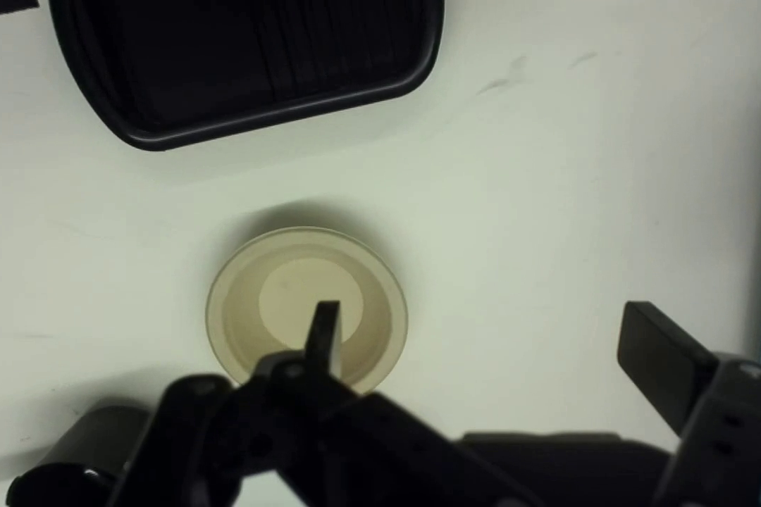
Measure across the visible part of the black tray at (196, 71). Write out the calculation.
Actual size ≈ 24.4 cm
Edges: (72, 75), (427, 75)
Size in pixels = 427 - 72 = 355 px
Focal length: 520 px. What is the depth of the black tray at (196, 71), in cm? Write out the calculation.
Depth = focal length · actual size / size in pixels = 520 · 24.4 / 355 = 35.7 cm
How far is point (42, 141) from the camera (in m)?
0.392
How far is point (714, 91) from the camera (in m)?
0.397
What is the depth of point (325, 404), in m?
0.100
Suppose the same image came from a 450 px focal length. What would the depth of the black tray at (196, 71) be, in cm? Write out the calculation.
Depth = focal length · actual size / size in pixels = 450 · 24.4 / 355 = 30.9 cm
